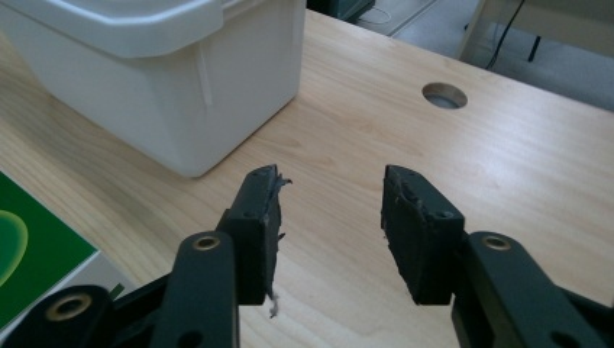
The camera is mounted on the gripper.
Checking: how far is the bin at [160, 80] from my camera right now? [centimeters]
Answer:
Close to 17.6 cm.
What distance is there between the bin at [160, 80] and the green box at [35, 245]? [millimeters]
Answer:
About 100 mm apart.
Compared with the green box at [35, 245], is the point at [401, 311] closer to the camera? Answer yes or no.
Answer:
No
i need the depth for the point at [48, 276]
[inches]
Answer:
Depth: 5.0 in.
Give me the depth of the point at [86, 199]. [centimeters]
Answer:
About 24.0 cm.
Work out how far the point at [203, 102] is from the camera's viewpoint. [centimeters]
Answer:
Approximately 20.9 cm.
